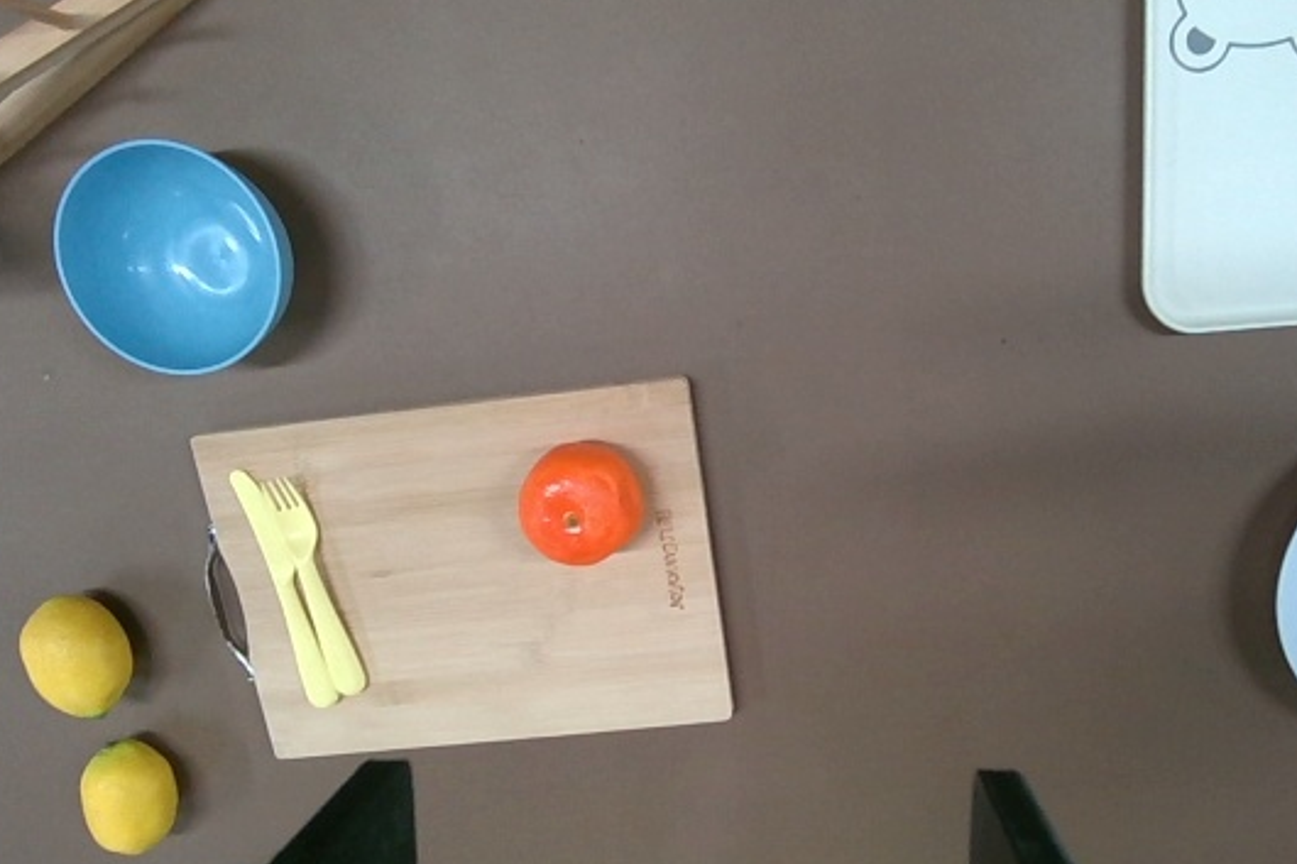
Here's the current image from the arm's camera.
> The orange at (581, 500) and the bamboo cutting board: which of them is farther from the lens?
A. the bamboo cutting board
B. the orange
A
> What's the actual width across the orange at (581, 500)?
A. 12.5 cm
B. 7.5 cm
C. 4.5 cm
B
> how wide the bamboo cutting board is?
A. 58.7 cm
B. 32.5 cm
B
